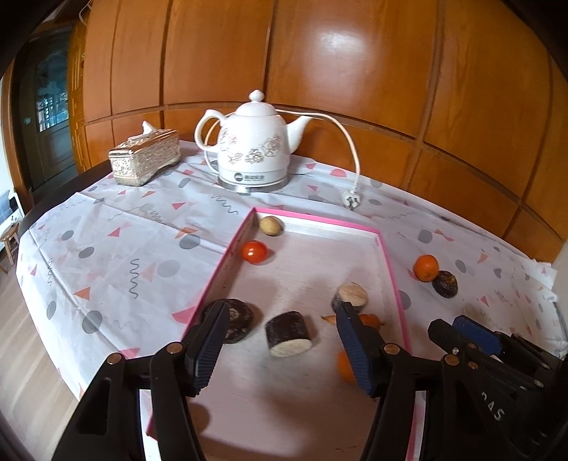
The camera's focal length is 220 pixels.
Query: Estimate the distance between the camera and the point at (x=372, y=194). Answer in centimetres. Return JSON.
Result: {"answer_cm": 45.6}
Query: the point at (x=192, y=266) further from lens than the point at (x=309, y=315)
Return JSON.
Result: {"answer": true}
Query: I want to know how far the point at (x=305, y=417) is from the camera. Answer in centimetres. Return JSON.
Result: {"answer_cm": 13.0}
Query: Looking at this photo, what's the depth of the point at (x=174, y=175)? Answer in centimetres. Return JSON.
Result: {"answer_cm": 44.6}
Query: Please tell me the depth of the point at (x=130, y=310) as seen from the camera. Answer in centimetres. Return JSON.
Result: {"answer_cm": 18.4}
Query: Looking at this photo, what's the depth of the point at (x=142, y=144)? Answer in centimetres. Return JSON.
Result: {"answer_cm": 37.8}
